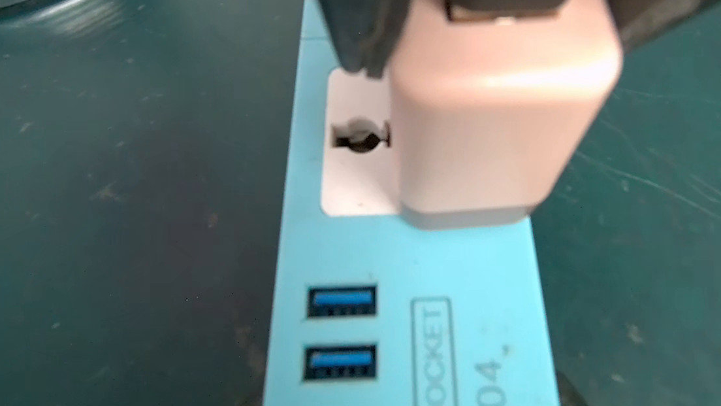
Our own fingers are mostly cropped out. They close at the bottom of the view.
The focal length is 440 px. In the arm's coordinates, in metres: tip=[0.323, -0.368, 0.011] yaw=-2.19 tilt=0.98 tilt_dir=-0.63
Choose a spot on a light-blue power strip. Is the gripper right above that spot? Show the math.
Light-blue power strip: pixel (479, 321)
Where the gripper would land: (417, 396)
Error right in the image ≈ 0.011 m
Error up in the image ≈ 0.009 m
Image right, in the arm's axes = (cos(yaw), sin(yaw)) = (cos(-2.19), sin(-2.19)) = (-0.580, -0.814)
Image up, in the arm's axes = (-sin(yaw), cos(yaw)) = (0.814, -0.580)
Move = error right × image right + error up × image up = 0.011 × (-0.580, -0.814) + 0.009 × (0.814, -0.580) = (0.001, -0.014) m
Target = tip + move = (0.323, -0.368) + (0.001, -0.014) = (0.324, -0.382) m
Distance to move = √(0.001² + (-0.014)²) = 0.014 m
Lined up (within 0.02 m)? 0.014 < 0.02, so yes
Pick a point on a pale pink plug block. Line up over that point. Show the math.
Pale pink plug block: pixel (494, 131)
Where the gripper would land: (417, 396)
Error right in the image ≈ 0.010 m
Error up in the image ≈ 0.027 m
Image right, in the arm's axes = (cos(yaw), sin(yaw)) = (cos(-2.19), sin(-2.19)) = (-0.580, -0.814)
Image up, in the arm's axes = (-sin(yaw), cos(yaw)) = (0.814, -0.580)
Move = error right × image right + error up × image up = 0.010 × (-0.580, -0.814) + 0.027 × (0.814, -0.580) = (0.016, -0.024) m
Target = tip + move = (0.323, -0.368) + (0.016, -0.024) = (0.339, -0.392) m
Distance to move = √(0.016² + (-0.024)²) = 0.029 m
Already lined up (within 0.02 m)? 0.029 ≥ 0.02, so no
